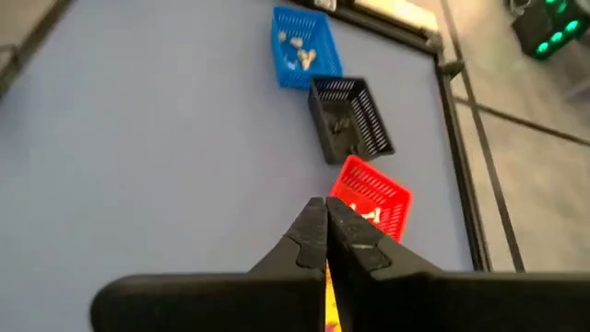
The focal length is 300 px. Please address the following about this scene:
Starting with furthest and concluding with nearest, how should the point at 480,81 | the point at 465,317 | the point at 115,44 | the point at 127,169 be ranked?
the point at 480,81
the point at 115,44
the point at 127,169
the point at 465,317

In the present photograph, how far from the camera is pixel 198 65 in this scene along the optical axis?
1.621ft

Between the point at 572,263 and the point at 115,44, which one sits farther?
the point at 572,263

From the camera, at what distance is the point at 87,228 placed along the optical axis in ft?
1.12

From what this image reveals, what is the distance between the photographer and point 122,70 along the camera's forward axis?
44.3 cm

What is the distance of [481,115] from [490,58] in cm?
90.0

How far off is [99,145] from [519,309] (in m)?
0.45

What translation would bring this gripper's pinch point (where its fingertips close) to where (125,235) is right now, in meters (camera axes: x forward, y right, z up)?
(0.241, -0.209, -0.064)

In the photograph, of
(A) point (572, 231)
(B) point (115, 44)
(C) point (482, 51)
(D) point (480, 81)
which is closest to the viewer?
(B) point (115, 44)

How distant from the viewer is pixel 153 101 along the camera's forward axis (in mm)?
439

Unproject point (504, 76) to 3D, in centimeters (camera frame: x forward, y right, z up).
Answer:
(277.4, 196.7, 83.7)

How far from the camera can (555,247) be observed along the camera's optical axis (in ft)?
6.33

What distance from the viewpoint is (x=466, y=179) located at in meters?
0.57

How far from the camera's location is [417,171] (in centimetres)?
55.3

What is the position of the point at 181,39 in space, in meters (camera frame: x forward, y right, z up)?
(0.508, -0.193, 0.216)

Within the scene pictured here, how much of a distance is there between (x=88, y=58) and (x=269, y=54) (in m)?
0.29

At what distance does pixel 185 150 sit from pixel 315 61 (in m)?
0.33

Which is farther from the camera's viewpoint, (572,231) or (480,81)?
(480,81)

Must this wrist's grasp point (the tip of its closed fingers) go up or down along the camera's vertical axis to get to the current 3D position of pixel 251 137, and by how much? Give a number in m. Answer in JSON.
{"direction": "up", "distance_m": 0.062}

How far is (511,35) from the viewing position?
321.5 centimetres

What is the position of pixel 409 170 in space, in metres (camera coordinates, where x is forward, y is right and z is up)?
(0.548, 0.211, -0.008)

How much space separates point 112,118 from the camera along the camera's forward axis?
0.41m

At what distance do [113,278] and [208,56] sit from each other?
364 millimetres

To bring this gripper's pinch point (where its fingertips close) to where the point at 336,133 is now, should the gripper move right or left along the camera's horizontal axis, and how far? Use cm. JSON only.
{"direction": "right", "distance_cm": 6.2}

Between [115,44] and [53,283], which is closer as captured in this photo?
[53,283]

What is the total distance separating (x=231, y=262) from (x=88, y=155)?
22.6 centimetres

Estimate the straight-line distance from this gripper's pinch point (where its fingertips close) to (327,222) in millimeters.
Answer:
24
